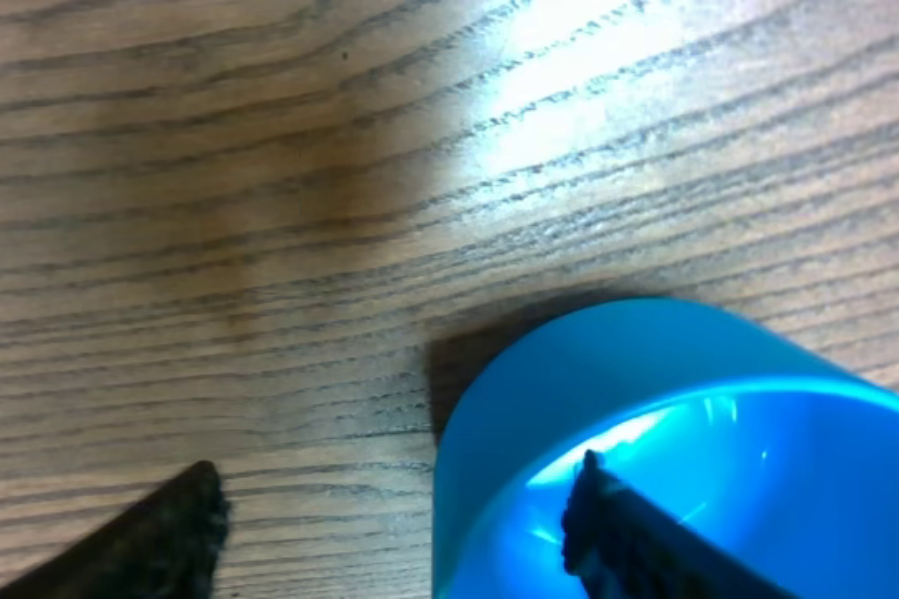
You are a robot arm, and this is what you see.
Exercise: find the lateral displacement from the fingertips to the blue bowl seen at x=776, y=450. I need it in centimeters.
8.3 right
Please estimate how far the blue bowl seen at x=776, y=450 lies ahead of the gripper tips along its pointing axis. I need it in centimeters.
2.2
